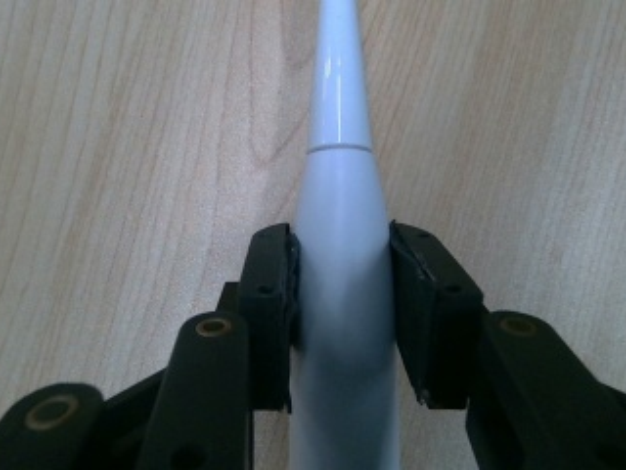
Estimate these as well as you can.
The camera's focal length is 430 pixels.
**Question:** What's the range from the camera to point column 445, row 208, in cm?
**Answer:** 11.5 cm

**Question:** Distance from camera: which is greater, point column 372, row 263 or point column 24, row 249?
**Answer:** point column 24, row 249

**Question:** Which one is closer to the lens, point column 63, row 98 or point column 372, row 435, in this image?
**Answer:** point column 372, row 435

